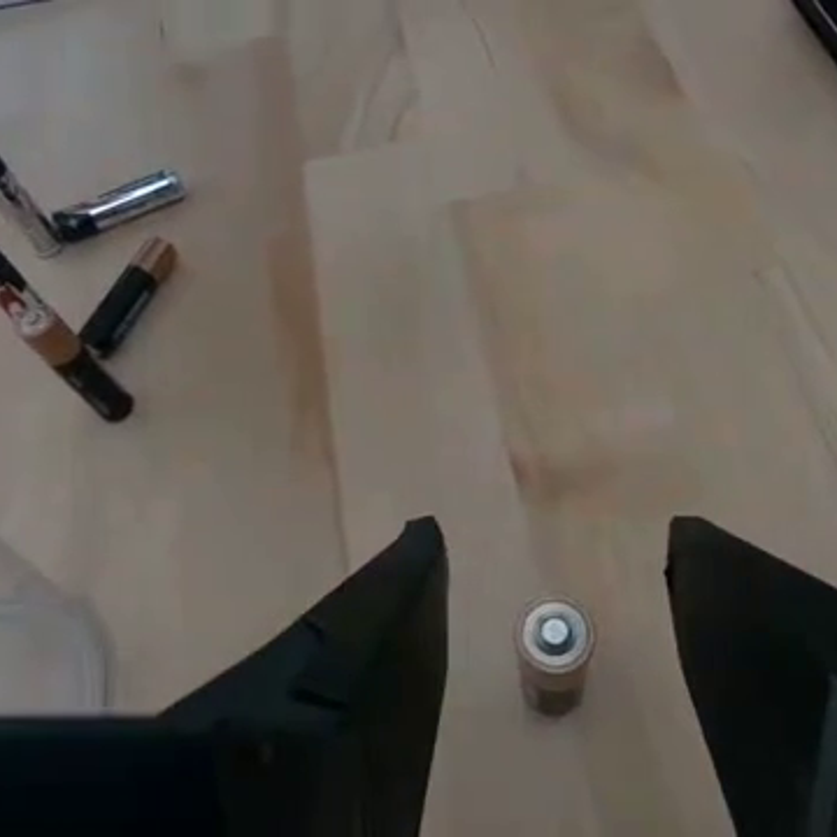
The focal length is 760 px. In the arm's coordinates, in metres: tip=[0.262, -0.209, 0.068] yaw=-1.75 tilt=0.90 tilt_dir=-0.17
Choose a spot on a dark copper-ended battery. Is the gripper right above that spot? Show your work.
Dark copper-ended battery: at (556, 628)
Going straight down, the gripper lands at: (538, 613)
Error right in the image ≈ 0.003 m
Error up in the image ≈ -0.004 m
Image right, in the arm's axes = (cos(yaw), sin(yaw)) = (cos(-1.75), sin(-1.75)) = (-0.178, -0.984)
Image up, in the arm's axes = (-sin(yaw), cos(yaw)) = (0.984, -0.178)
Move = error right * image right + error up * image up = 0.003 * (-0.178, -0.984) + (-0.004) * (0.984, -0.178) = (-0.004, -0.002) m
Target = tip + move = (0.262, -0.209) + (-0.004, -0.002) = (0.258, -0.211) m
Length of the move = sqrt((-0.004)^2 + (-0.002)^2) = 0.004 m
Lined up (within 0.02 m)? 0.004 < 0.02, so yes
